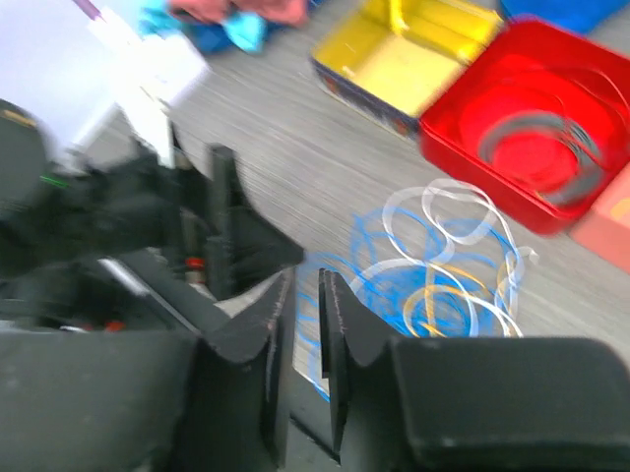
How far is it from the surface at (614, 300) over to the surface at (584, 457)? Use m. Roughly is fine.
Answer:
0.43 meters
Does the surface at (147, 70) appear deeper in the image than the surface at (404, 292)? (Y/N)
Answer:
N
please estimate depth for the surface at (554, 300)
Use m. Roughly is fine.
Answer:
0.37 meters
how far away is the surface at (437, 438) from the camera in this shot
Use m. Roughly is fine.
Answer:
0.03 meters
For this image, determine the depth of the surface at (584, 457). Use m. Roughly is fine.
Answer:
0.03 meters
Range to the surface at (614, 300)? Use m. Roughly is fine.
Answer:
0.36 meters
